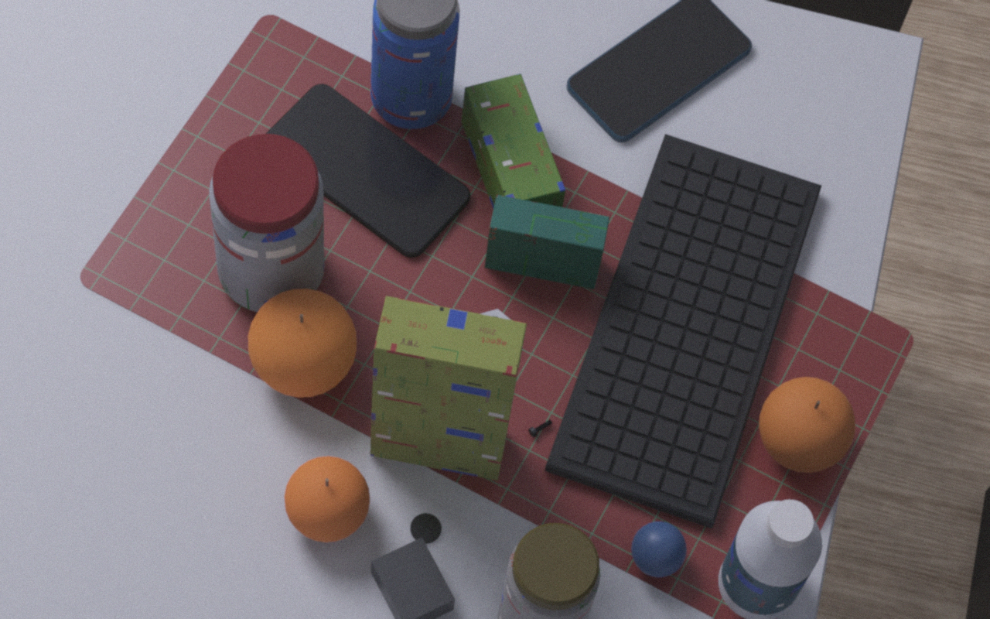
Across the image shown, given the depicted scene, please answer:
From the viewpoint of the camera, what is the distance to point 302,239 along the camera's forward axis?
1.57 metres

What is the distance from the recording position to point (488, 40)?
1.79 m

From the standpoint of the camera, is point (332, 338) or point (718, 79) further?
point (718, 79)

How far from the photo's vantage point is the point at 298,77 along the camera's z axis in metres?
1.76

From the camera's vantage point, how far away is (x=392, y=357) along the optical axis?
57.44 inches

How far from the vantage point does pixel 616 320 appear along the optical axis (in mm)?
1665

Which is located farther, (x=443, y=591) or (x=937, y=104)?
(x=937, y=104)

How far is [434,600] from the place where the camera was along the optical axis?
155.4cm

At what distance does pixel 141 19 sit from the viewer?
1.77 metres

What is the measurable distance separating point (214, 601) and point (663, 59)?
0.57m

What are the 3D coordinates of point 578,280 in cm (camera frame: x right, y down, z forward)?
(6.4, -2.2, 168.4)

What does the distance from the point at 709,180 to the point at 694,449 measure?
0.23 m

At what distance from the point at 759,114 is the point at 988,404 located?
99.1cm

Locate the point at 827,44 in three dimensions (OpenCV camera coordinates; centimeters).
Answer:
(27.2, -21.7, 180.6)

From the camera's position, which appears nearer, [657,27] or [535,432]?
[535,432]

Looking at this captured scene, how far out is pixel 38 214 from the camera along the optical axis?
1.69m

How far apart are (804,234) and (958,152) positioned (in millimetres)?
1149
